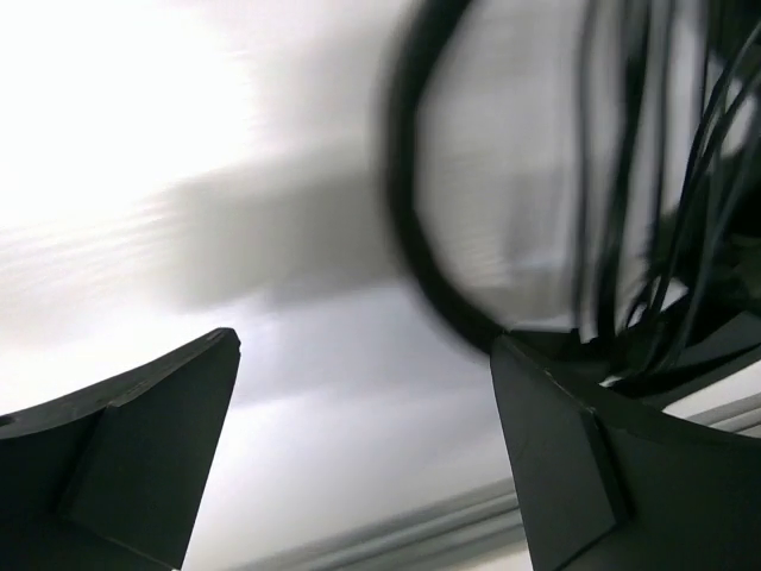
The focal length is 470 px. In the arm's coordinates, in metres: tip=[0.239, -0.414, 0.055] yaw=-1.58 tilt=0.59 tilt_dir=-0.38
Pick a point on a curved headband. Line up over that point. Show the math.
Curved headband: at (403, 214)
Spot straight below the gripper: (343, 300)
Offset right in the image ≈ 0.024 m
Offset up in the image ≈ 0.034 m
Image right, in the arm's axes = (cos(yaw), sin(yaw)) = (cos(-1.58), sin(-1.58)) = (-0.009, -1.000)
Image up, in the arm's axes = (-sin(yaw), cos(yaw)) = (1.000, -0.009)
Move = offset right * image right + offset up * image up = 0.024 * (-0.009, -1.000) + 0.034 * (1.000, -0.009) = (0.034, -0.024) m
Target = tip + move = (0.239, -0.414) + (0.034, -0.024) = (0.273, -0.438) m
Length of the move = sqrt(0.034^2 + (-0.024)^2) = 0.042 m
Lined up to begin with (within 0.02 m)? 0.042 >= 0.02, so no
